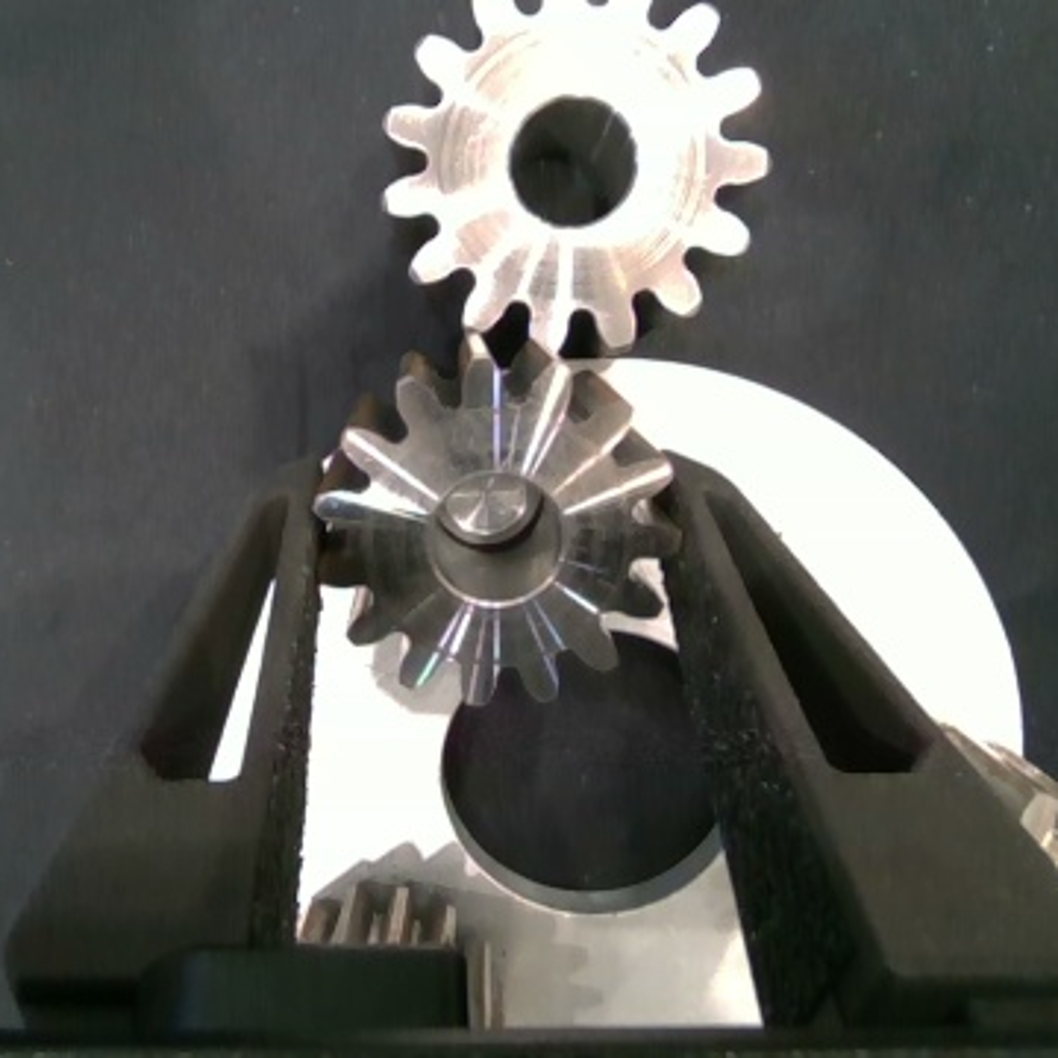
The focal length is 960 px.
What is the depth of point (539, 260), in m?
0.130
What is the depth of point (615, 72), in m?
0.125
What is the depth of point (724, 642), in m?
0.095
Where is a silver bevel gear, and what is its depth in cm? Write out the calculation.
Pixel: (498, 527)
Edges: (406, 636), (610, 392)
Apparent size = sqrt((610 - 406)^2 + (636 - 392)^2) = 318 px
Real size ≈ 3.7 cm
Depth = focal length * real size / apparent size = 960 * 3.7 / 318 = 11.2 cm
